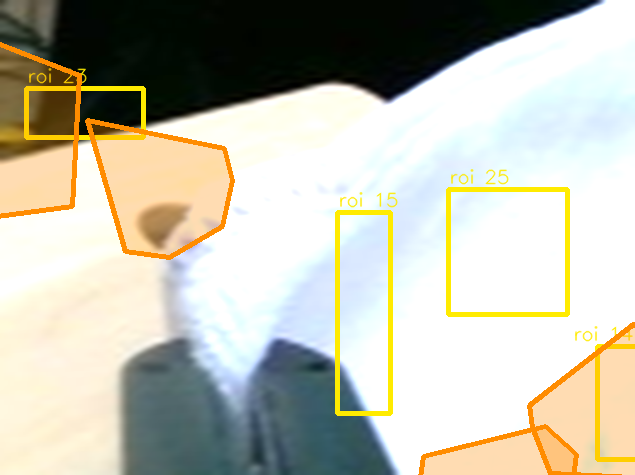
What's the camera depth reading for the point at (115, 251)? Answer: Approximately 46.1 cm.
